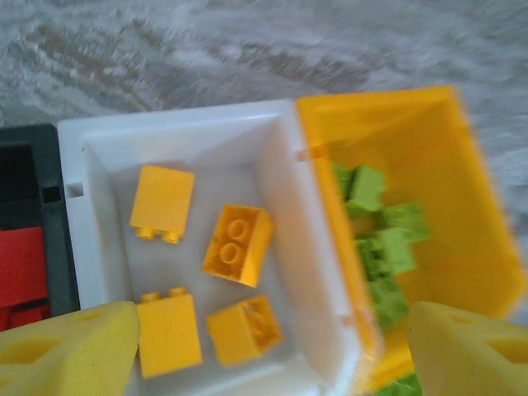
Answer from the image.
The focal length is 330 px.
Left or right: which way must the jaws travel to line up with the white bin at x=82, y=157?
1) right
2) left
2

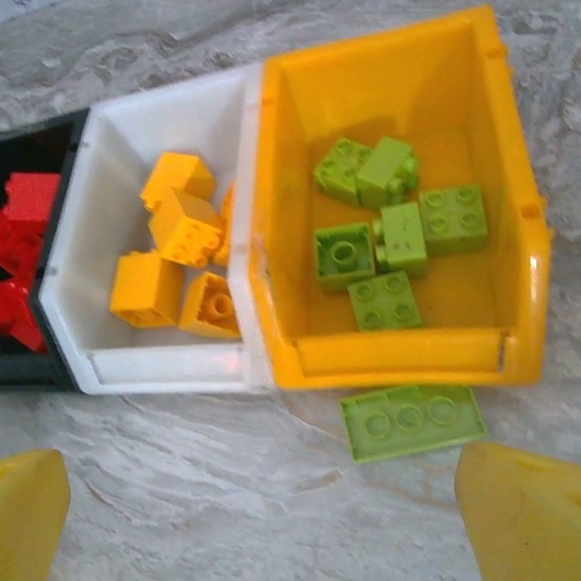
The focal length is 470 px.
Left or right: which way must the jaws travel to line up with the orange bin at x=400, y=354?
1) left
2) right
2

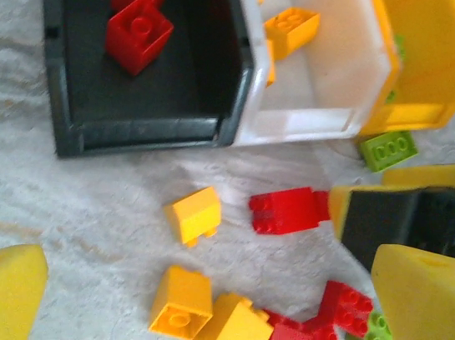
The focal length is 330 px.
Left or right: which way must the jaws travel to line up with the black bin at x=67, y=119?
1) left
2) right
1

